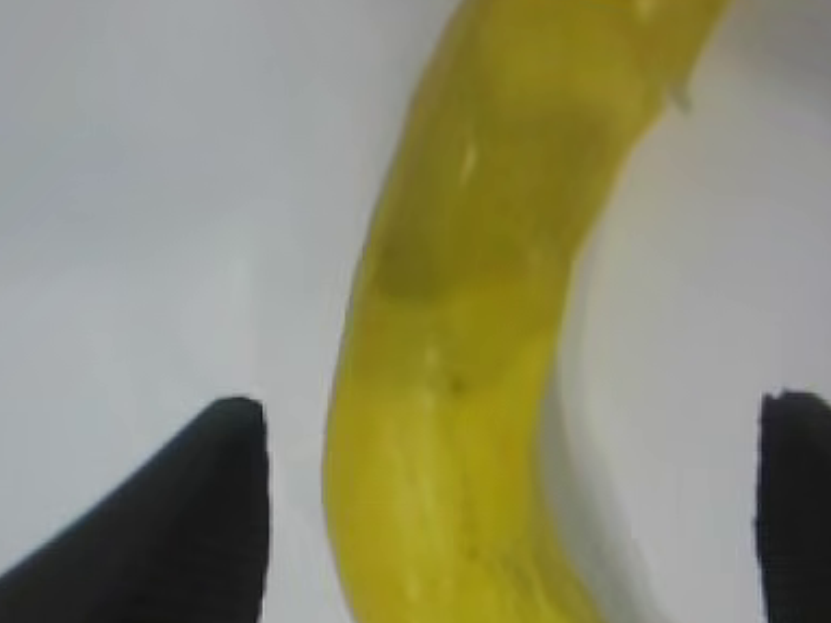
The approach-axis offset between the TCP and the banana is 0.048 metres.
To be in line with the banana, the fingertips should slide 0.011 metres right.
To line up on the banana, the camera view shows the gripper should go up.
